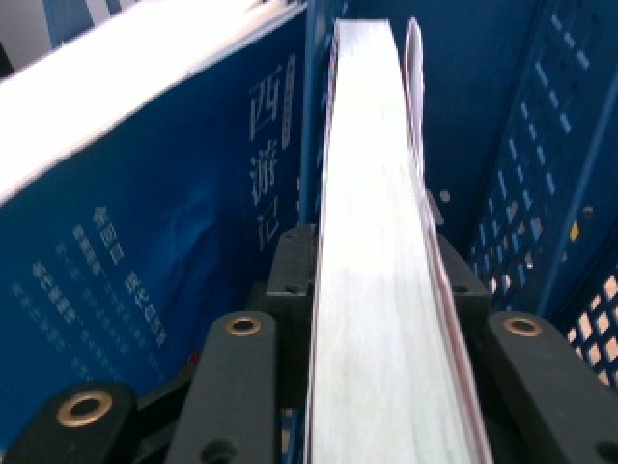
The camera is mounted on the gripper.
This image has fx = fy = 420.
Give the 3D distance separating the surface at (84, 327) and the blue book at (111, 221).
1.0 in
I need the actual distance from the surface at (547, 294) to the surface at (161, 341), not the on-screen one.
4.9 in
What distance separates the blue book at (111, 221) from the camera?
4.1 in
